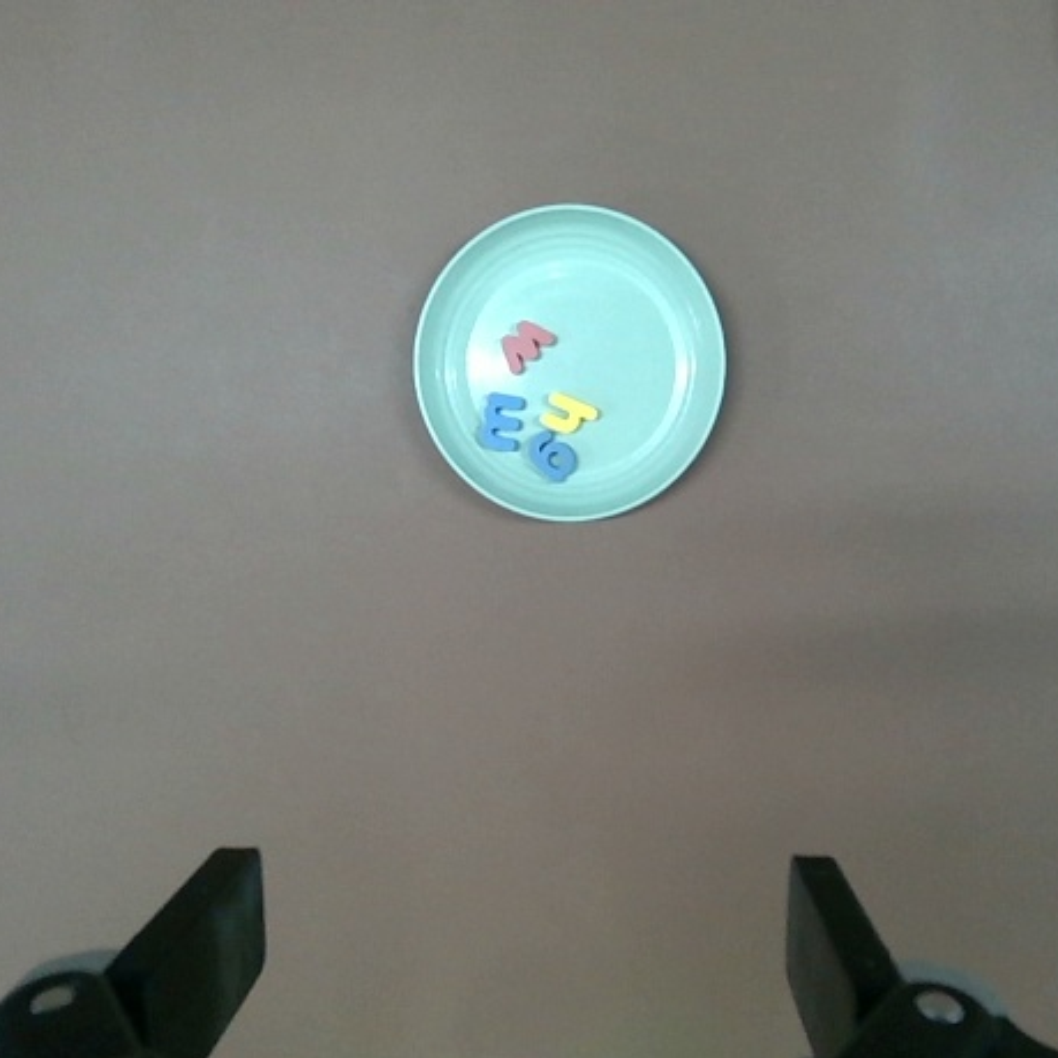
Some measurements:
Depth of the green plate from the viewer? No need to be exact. approximately 58 centimeters
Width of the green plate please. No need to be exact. approximately 20 centimeters
